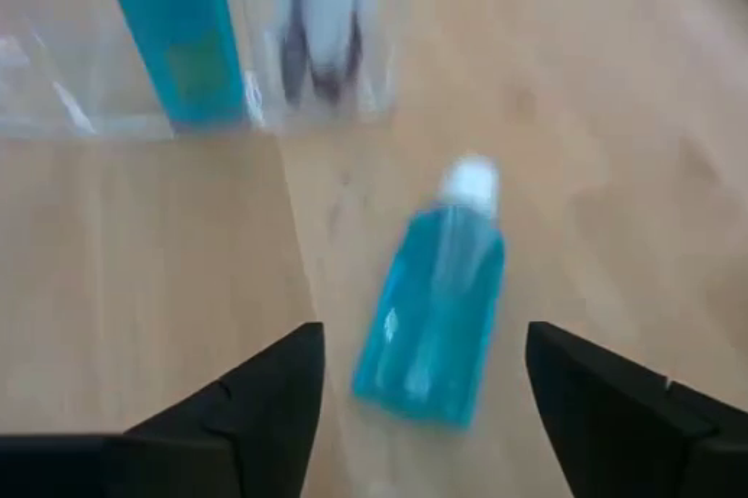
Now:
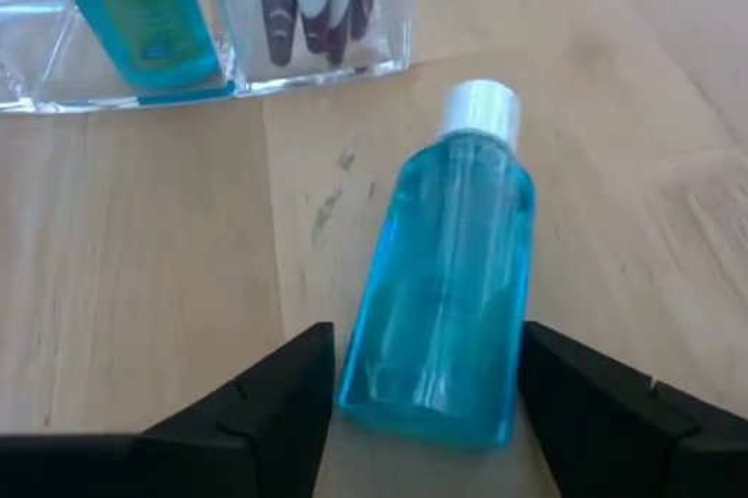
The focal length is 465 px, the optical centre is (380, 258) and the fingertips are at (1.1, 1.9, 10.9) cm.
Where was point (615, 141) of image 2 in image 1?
[540, 177]
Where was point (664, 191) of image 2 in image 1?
[572, 212]
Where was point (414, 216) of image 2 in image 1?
[414, 264]
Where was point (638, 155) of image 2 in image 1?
[555, 187]
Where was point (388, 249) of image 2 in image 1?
[394, 280]
